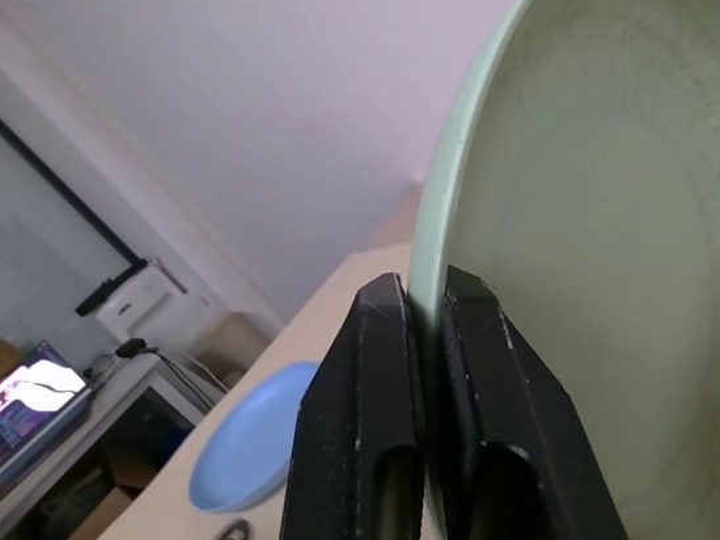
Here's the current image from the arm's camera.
(1) Pixel (686, 177) closer than 10 inches to the lens? Yes or no?
Solution: Yes
(2) distance from camera to pixel (443, 500) in inches? Just the number.
Solution: 3
(3) Compute the norm of the vector from pixel (715, 144) to pixel (445, 268). (in inches) Just the number.
Solution: 6
